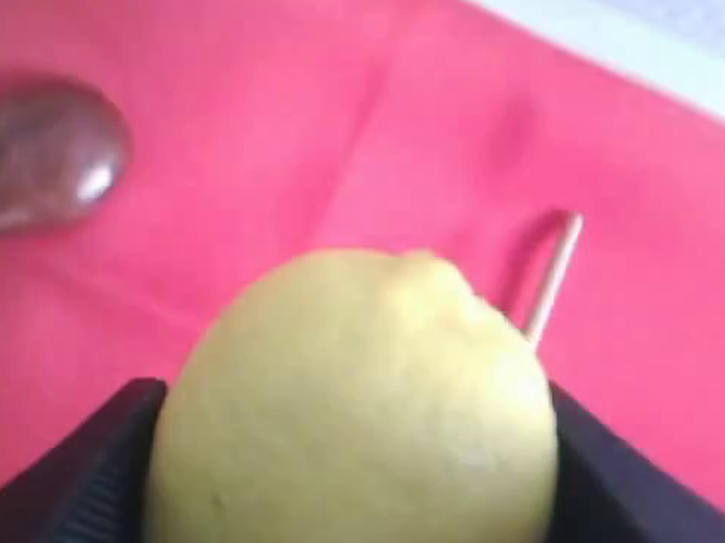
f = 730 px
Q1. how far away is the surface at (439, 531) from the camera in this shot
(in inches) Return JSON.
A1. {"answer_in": 3.2}

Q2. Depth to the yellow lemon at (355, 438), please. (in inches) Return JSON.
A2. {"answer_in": 3.2}

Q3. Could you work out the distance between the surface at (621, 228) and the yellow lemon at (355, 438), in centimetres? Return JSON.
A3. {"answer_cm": 18.5}

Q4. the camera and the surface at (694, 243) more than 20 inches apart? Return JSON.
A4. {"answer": false}

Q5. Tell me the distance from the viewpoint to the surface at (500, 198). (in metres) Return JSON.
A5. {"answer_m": 0.239}

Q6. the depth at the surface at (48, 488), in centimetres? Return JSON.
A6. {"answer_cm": 8.3}

